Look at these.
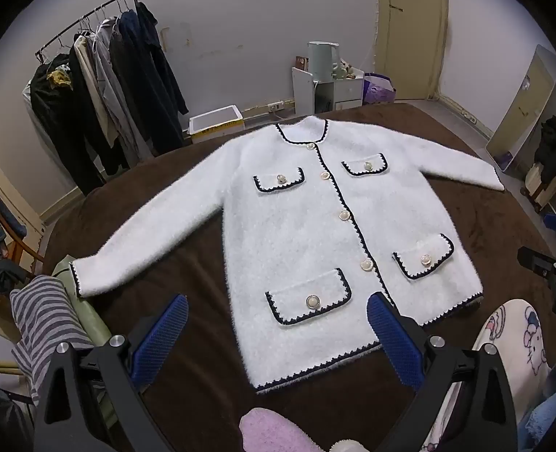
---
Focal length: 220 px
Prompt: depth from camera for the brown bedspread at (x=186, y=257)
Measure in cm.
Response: 38.4

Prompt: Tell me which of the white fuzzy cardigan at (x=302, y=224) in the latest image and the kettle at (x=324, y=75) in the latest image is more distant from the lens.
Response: kettle

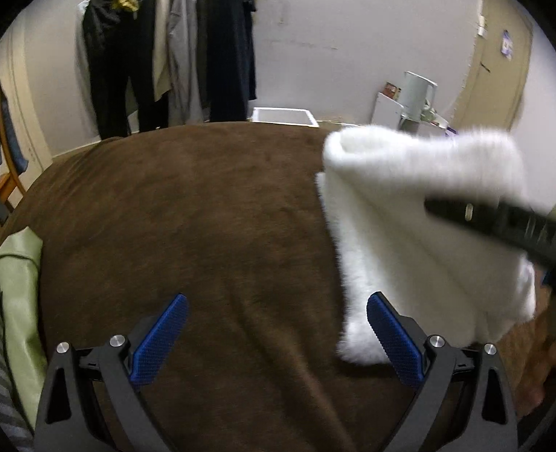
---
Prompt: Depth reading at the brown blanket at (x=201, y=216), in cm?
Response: 22.9

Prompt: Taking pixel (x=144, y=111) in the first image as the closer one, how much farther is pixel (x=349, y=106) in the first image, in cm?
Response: 60.4

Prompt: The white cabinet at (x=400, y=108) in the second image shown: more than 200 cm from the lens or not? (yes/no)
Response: no

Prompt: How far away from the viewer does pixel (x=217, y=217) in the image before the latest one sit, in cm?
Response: 43.0

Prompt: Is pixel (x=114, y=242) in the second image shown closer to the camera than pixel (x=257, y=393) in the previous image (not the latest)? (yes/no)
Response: yes

